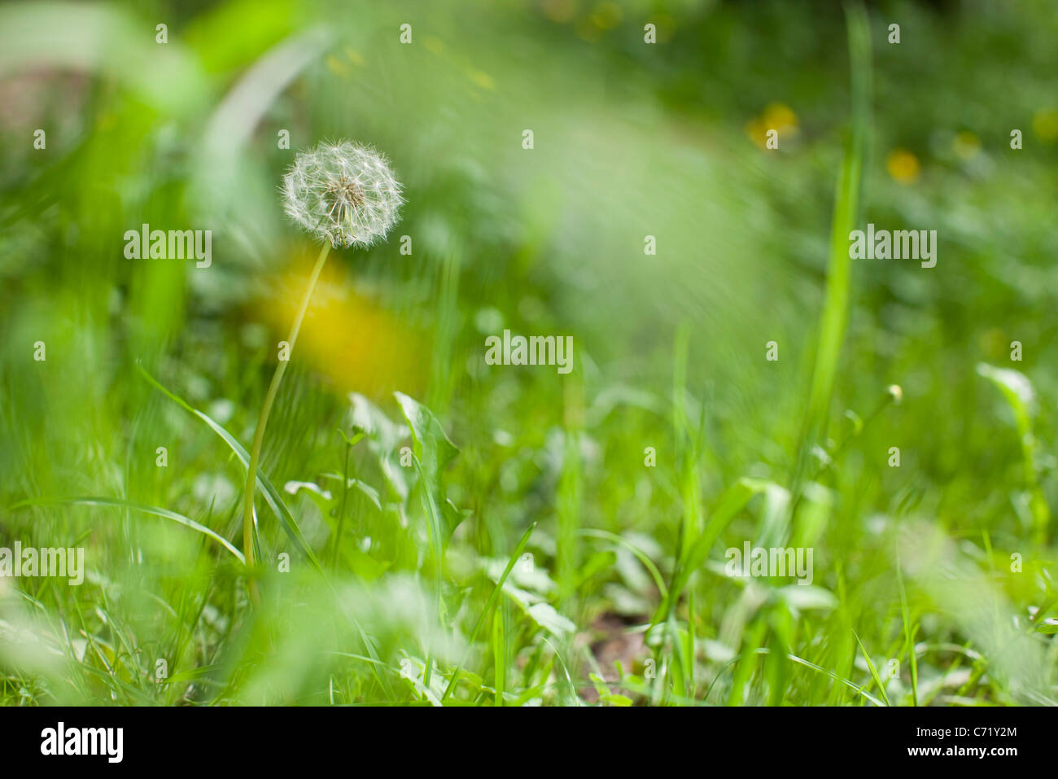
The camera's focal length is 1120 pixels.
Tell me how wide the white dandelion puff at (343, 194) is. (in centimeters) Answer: Around 4.6 centimeters.
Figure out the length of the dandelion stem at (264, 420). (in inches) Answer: Around 5.2 inches.
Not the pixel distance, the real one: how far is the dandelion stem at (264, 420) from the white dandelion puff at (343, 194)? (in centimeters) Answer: Around 9.0 centimeters.
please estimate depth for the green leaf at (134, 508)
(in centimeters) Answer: Around 43.3 centimeters.
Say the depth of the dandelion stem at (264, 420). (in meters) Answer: Around 0.406 meters.
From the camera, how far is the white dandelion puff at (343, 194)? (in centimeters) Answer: Around 42.3 centimeters.
